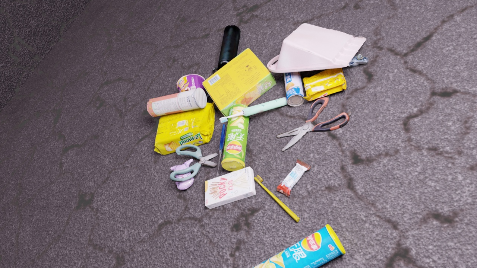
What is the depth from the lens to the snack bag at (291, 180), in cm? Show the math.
Edge pixels: (304, 162), (282, 193)
Physical size parallel to the image plane ≈ 10.2 cm
Size in the image = √((304 − 282)² + (193 − 162)²) = 38 px
Focal length ≈ 340 px
Depth = focal length × physical size ÷ size in the image = 340 × 10.2 ÷ 38 = 91.3 cm
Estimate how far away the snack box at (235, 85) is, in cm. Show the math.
Edge pixels: (213, 102), (263, 64)
Physical size parallel to the image plane ≈ 21.6 cm
Size in the image = √((263 − 213)² + (102 − 64)²) = 63 px
Depth = focal length × physical size ÷ size in the image = 340 × 21.6 ÷ 63 = 116.6 cm
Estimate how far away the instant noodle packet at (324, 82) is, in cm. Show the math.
Edge pixels: (304, 96), (346, 82)
Physical size parallel to the image plane ≈ 13.3 cm
Size in the image = √((346 − 304)² + (96 − 82)²) = 44 px
Depth = focal length × physical size ÷ size in the image = 340 × 13.3 ÷ 44 = 102.8 cm
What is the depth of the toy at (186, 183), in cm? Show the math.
Edge pixels: (185, 161), (185, 189)
Physical size parallel to the image plane ≈ 9.3 cm
Size in the image = 189 − 161 = 28 px
Depth = focal length × physical size ÷ size in the image = 340 × 9.3 ÷ 28 = 112.9 cm
